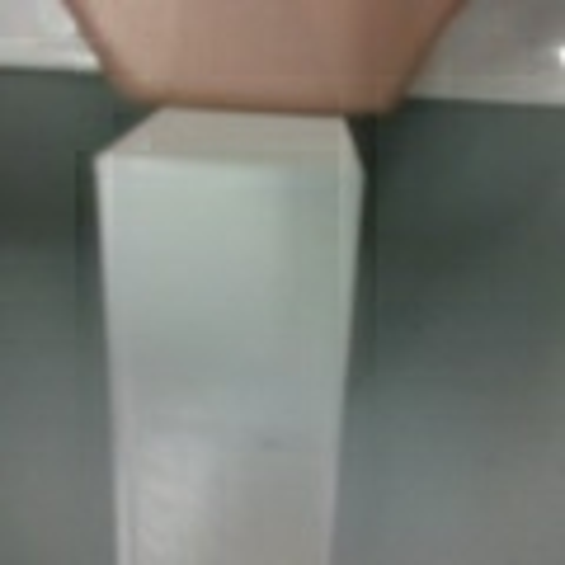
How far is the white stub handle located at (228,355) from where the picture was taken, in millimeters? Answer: 56 millimeters
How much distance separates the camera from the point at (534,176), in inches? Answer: 5 inches
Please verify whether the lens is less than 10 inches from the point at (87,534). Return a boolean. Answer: True
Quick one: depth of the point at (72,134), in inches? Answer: 5 inches
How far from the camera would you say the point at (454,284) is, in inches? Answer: 5 inches
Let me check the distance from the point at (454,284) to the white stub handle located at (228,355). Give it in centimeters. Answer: 9 centimeters
